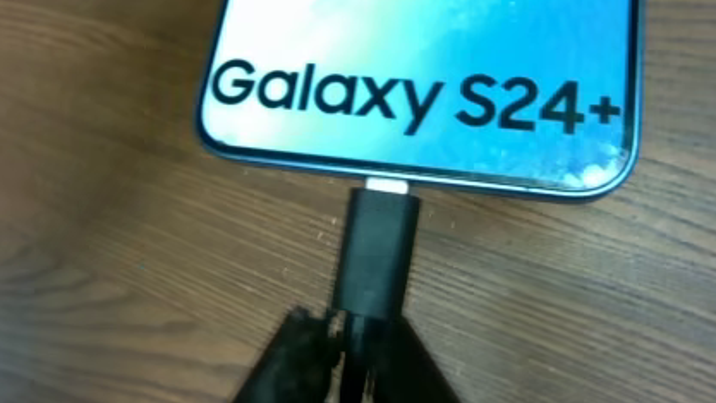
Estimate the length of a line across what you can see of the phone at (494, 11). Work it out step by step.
Physical size ~ 7.2 cm
Endpoints: (225, 5), (640, 15)
Size in pixels = sqrt((640 - 225)**2 + (15 - 5)**2) = 415 px
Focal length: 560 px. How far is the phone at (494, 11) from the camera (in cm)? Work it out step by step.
Depth = focal length * physical size / size in pixels = 560 * 7.2 / 415 = 9.7 cm
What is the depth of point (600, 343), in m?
0.251
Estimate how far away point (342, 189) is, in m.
0.311
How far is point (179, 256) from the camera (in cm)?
33.3
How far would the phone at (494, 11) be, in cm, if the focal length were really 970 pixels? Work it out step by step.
Depth = focal length * physical size / size in pixels = 970 * 7.2 / 415 = 16.8 cm
